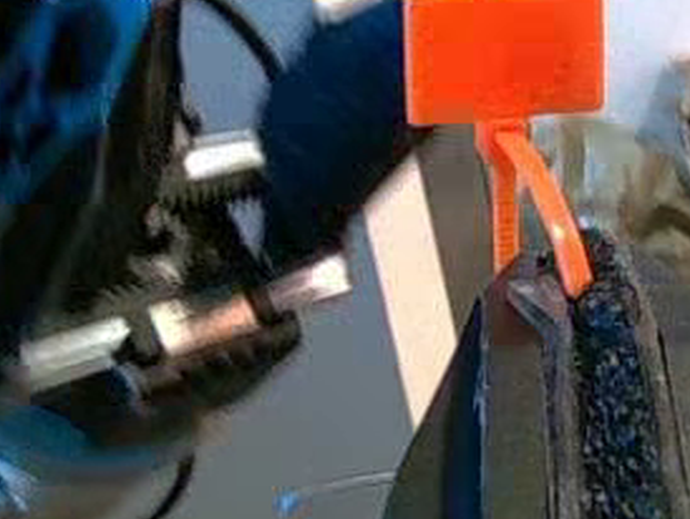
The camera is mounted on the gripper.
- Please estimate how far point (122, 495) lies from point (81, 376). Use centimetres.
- 6.0 cm
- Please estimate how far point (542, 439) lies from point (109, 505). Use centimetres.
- 18.3 cm
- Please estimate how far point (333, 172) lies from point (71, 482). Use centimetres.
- 8.4 cm
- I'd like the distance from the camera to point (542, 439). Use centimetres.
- 7.7 cm
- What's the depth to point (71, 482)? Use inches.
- 8.9 in
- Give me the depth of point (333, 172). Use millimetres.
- 213 mm
